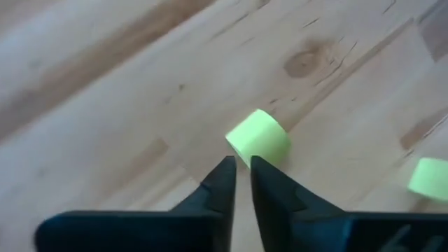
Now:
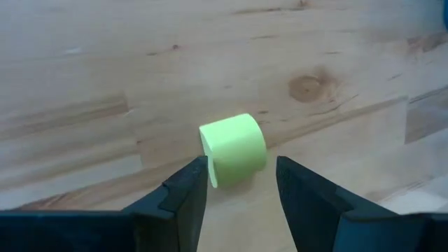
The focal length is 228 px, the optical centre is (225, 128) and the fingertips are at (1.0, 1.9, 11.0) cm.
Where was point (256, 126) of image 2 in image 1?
[270, 117]
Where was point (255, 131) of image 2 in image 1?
[270, 123]
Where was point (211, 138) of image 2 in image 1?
[237, 143]
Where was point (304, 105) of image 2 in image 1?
[306, 78]
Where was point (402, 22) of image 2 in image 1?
out of view
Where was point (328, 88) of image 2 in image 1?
[323, 53]
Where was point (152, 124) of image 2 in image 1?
[188, 151]
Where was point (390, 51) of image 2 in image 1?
out of view
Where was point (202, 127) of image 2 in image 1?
[227, 135]
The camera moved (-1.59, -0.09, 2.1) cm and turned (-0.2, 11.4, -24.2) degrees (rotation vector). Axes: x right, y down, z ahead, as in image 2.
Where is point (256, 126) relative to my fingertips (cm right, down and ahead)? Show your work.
Same point in image 1: (270, 117)
Lens distortion: small
With the camera's turn undone = (270, 117) rotated by (0.2, -11.4, 24.2) degrees = (226, 126)
Shift in x = 226 − 256 = -30 px
Pixels from centre = 226 − 225 = 1 px
Depth = (focal length × move right − pixels from centre × move ahead) / shift = (228 × (-1.59) − 1 × 2.1) / (-30) = (-362.52 − 2.1) / (-30) = -364.62 / (-30) = 12.2 cm
Right of the camera = (x − centre x) × depth / focal length = (256 − 225) × 12.2 / 228 = 1.7 cm
Down from the camera = (y − centre y) × depth / focal length = (126 − 128) × 12.2 / 228 = -0.1 cm
Offset = (right, down, depth) − fingertips = (1.7, -0.1, 12.2) − (1.0, 1.9, 11.0) = (0.7, -2.0, 1.2) cm
Would closing now pinch that exact spot? no
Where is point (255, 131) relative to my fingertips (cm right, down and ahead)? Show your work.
Same point in image 1: (270, 123)
Lens distortion: small
With the camera's turn undone = (270, 123) rotated by (0.2, -11.4, 24.2) degrees = (224, 132)
Shift in x = 224 − 255 = -31 px
Pixels from centre = 224 − 225 = -1 px
Depth = (focal length × move right − pixels from centre × move ahead) / shift = (228 × (-1.59) − (-1) × 2.1) / (-31) = (-362.52 − (-2.1)) / (-31) = -360.42 / (-31) = 11.6 cm
Right of the camera = (x − centre x) × depth / focal length = (255 − 225) × 11.6 / 228 = 1.5 cm
Down from the camera = (y − centre y) × depth / focal length = (131 − 128) × 11.6 / 228 = 0.2 cm
Offset = (right, down, depth) − fingertips = (1.5, 0.2, 11.6) − (1.0, 1.9, 11.0) = (0.5, -1.7, 0.6) cm
Would closing now pinch that exact spot? maybe
